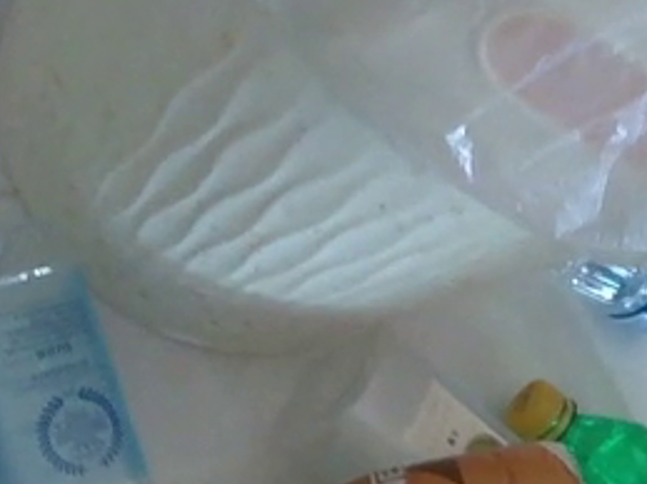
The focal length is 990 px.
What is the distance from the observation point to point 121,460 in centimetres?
33.6

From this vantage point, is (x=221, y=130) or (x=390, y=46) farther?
(x=221, y=130)

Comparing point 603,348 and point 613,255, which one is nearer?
point 613,255

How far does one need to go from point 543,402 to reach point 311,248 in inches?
8.20

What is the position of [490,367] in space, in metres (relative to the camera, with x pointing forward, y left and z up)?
(0.503, -0.087, -0.065)

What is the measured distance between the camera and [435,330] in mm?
493

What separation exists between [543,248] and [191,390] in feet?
0.622

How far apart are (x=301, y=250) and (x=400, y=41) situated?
0.372 ft

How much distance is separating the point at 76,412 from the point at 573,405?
0.805ft

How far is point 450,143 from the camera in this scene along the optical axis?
8.67 inches

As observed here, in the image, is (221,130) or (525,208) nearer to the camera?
(525,208)

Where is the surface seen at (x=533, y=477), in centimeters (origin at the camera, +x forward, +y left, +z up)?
(35.0, -7.6, -8.5)

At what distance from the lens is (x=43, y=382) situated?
330 mm

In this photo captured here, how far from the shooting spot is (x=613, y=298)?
0.532 meters

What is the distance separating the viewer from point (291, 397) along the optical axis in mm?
434

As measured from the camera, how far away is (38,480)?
12.61 inches

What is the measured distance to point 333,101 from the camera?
240mm

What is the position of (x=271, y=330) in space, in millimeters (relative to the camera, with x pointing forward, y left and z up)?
(388, 20, -34)

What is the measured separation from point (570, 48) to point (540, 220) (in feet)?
0.164

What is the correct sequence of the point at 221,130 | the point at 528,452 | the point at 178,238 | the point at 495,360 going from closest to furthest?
1. the point at 221,130
2. the point at 178,238
3. the point at 528,452
4. the point at 495,360

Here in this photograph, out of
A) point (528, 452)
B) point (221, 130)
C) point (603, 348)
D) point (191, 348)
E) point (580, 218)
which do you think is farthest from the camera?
point (603, 348)

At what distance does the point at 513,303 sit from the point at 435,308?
0.175 ft

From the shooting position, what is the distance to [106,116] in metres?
0.318
